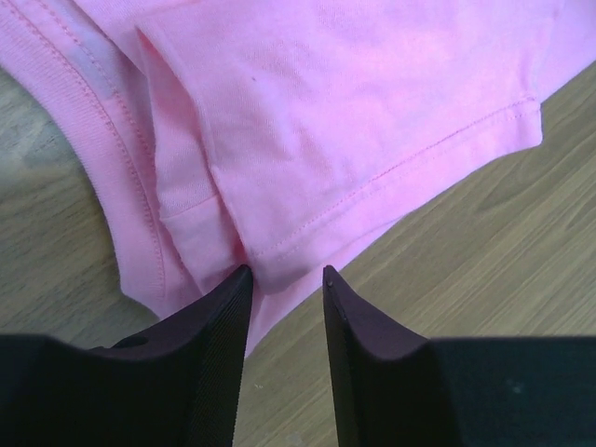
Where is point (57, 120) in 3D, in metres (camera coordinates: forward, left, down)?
(0.114, 0.077, -0.034)

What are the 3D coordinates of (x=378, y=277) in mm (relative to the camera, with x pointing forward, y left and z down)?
(195, -42, 26)

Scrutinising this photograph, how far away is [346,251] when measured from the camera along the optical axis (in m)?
0.176

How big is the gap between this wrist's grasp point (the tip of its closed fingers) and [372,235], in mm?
54

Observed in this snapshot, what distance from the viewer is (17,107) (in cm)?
11.2

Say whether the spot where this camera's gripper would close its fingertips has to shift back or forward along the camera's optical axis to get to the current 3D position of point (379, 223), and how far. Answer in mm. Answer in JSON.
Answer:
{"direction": "forward", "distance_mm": 22}

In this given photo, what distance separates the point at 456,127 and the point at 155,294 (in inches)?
6.11

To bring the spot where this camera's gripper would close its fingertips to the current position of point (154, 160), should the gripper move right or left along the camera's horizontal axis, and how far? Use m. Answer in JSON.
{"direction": "left", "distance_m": 0.045}

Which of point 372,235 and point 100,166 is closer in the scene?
point 100,166

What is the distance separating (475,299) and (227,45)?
211 millimetres

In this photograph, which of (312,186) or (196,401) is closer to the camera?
(196,401)

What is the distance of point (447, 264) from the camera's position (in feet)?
0.705

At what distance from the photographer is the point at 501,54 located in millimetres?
175

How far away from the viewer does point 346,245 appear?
0.555 ft

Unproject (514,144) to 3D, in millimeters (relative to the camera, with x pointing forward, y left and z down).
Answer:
(192, -113, -45)

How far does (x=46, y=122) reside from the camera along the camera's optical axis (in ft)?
0.380

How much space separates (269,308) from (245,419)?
67mm

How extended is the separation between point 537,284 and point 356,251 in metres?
0.169

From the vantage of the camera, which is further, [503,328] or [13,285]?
[503,328]

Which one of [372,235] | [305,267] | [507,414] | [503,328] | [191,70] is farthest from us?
[503,328]

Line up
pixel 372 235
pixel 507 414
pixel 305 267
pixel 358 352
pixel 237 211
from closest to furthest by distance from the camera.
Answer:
pixel 507 414 < pixel 358 352 < pixel 237 211 < pixel 305 267 < pixel 372 235

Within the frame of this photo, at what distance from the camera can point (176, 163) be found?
120 millimetres

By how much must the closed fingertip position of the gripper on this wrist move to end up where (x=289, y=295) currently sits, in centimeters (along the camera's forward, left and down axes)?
(1.6, -0.1, 1.4)

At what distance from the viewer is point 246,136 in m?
0.124

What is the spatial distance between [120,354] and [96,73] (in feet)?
0.303

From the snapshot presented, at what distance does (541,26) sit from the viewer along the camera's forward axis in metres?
0.184
